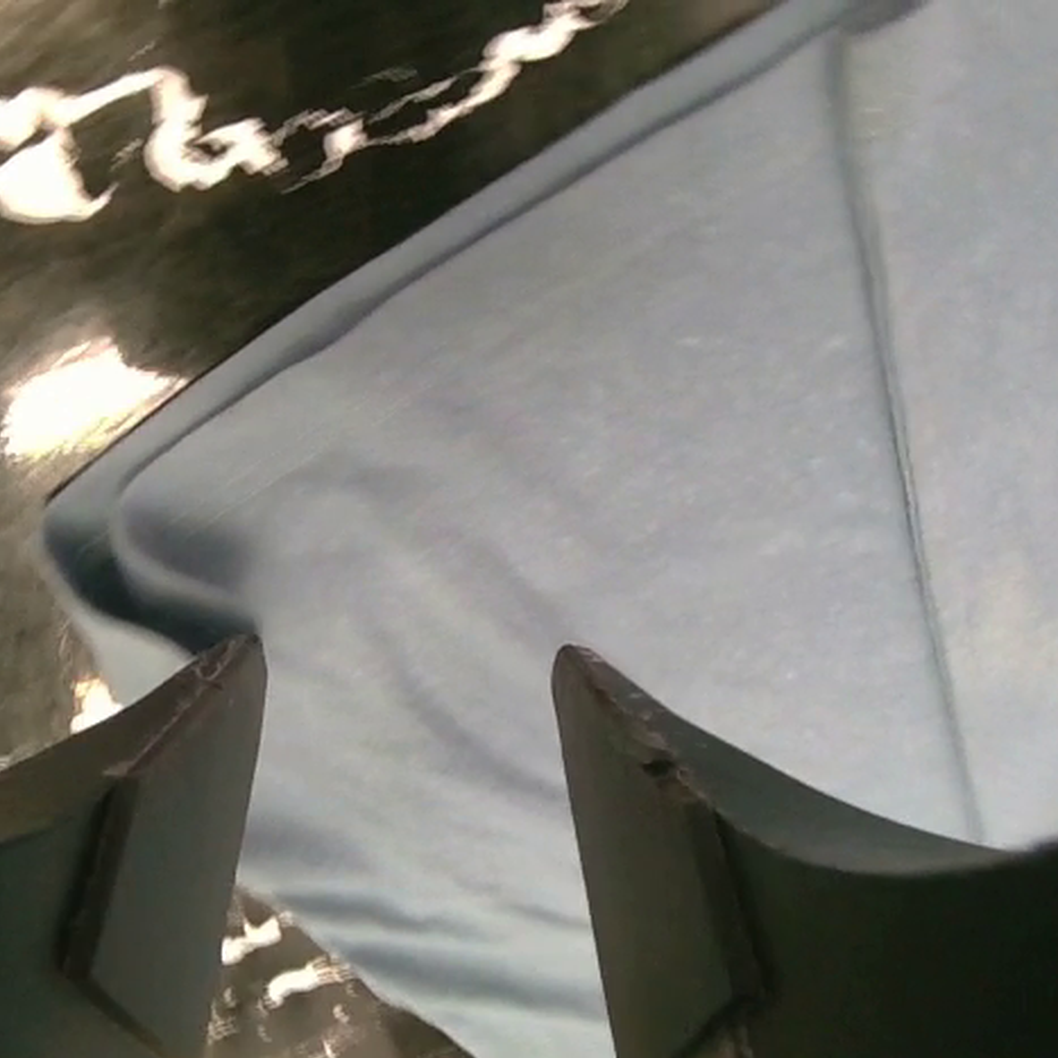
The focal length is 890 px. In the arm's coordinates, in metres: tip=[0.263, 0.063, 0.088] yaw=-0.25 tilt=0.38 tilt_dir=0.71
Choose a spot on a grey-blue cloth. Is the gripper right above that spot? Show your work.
Grey-blue cloth: at (762, 417)
Where the gripper would land: (340, 464)
Error right in the image ≈ 0.112 m
Error up in the image ≈ 0.004 m
Image right, in the arm's axes = (cos(yaw), sin(yaw)) = (cos(-0.25), sin(-0.25)) = (0.969, -0.247)
Image up, in the arm's axes = (-sin(yaw), cos(yaw)) = (0.247, 0.969)
Move = error right × image right + error up × image up = 0.112 × (0.969, -0.247) + 0.004 × (0.247, 0.969) = (0.110, -0.024) m
New position = tip + move = (0.263, 0.063) + (0.110, -0.024) = (0.373, 0.039) m
Distance to move = √(0.110² + (-0.024)²) = 0.113 m
Lined up (within 0.02 m)? 0.113 ≥ 0.02, so no
